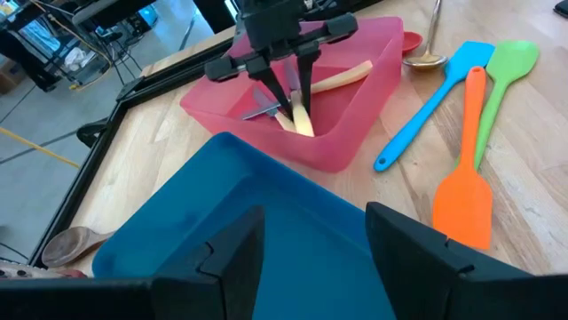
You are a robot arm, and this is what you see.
the red tray near <368, 89> distance from fingertips: 20.9 cm
the teal tray near <186, 206> depth value: 32.1 cm
the teal tray near <186, 206> sideways distance from gripper: 12.2 cm to the left
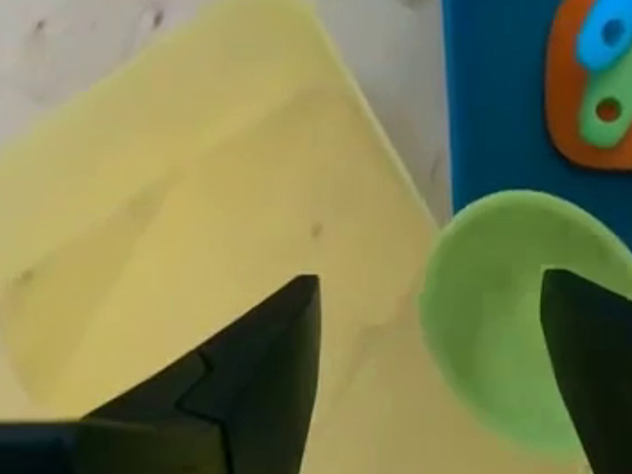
the green spoon near <530, 313> distance from fingertips: 2.5 cm
